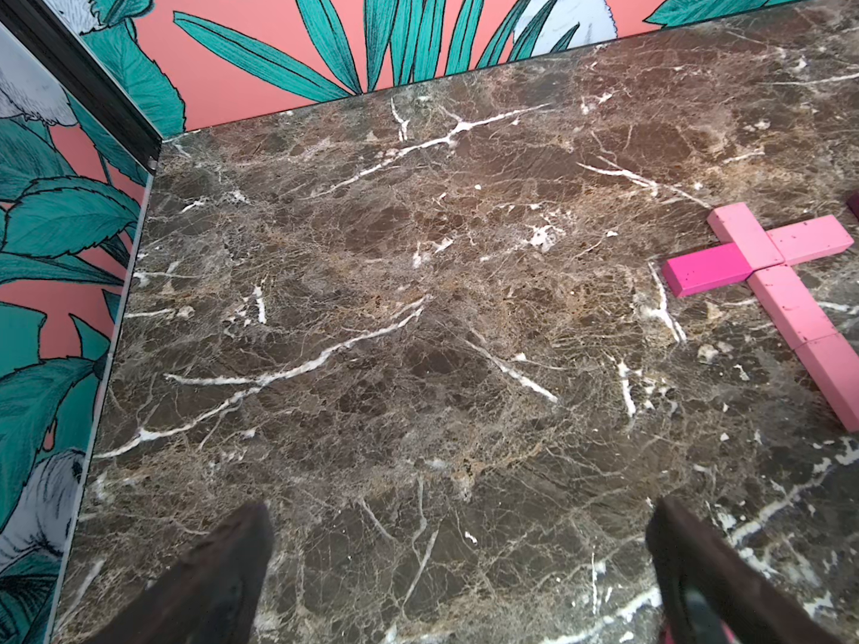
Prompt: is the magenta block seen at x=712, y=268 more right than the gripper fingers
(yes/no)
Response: Yes

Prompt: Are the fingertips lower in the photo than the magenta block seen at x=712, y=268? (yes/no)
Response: Yes

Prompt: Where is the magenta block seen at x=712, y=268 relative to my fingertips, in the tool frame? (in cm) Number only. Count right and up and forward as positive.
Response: (20.9, -4.3, 23.9)

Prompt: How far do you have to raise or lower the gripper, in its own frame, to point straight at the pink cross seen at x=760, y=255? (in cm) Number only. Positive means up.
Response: -3.5

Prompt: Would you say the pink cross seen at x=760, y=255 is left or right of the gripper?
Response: right

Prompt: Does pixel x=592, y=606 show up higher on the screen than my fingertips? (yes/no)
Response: No

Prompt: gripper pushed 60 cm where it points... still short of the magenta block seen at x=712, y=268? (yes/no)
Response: No

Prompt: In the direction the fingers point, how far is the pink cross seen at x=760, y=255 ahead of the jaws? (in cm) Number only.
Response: 24.5

